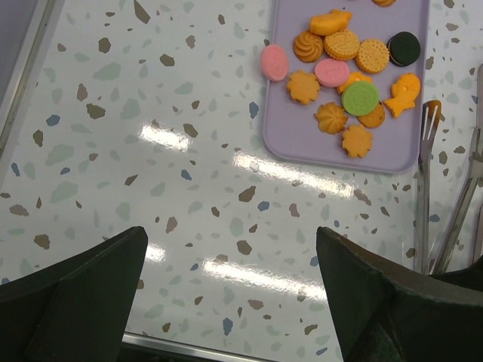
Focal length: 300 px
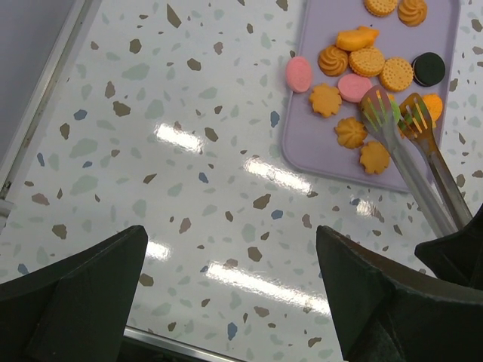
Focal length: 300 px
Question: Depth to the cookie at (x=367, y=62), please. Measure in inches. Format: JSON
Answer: {"answer_in": 15}

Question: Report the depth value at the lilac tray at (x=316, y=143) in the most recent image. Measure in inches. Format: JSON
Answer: {"answer_in": 15}

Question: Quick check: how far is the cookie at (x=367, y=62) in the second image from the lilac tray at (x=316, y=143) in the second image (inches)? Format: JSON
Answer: {"answer_in": 5}

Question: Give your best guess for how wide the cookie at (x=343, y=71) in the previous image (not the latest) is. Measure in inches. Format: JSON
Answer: {"answer_in": 2}

